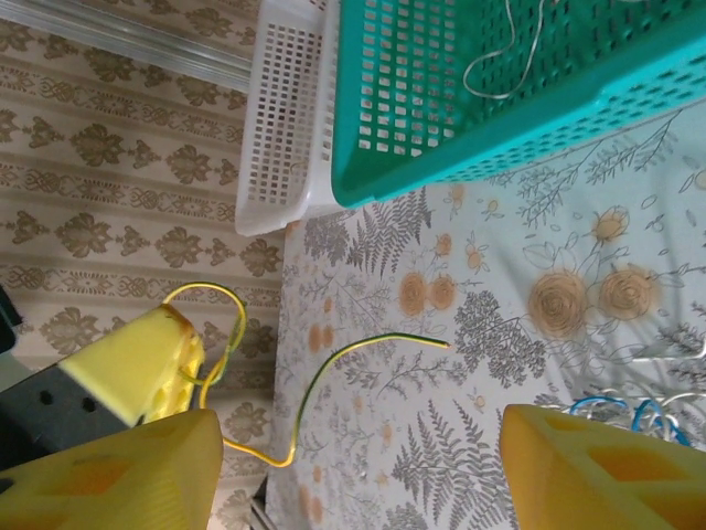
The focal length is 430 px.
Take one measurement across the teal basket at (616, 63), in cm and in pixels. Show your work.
Real span ≈ 20.7 cm
Edge pixels: (337, 103), (684, 103)
Apparent span = 684 - 337 = 347 px
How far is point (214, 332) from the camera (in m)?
0.717
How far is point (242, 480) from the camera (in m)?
0.712
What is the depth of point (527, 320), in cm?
27.7
